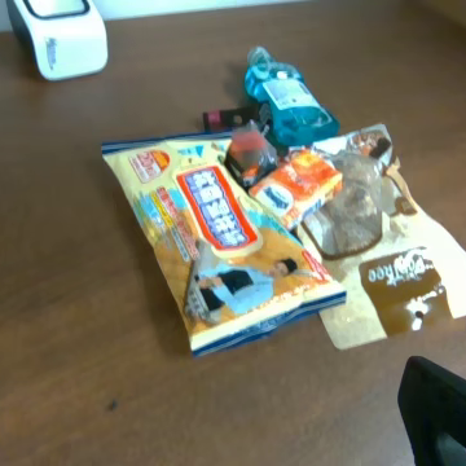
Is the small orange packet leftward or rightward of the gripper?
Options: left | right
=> right
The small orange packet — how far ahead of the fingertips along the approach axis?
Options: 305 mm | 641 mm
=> 305 mm
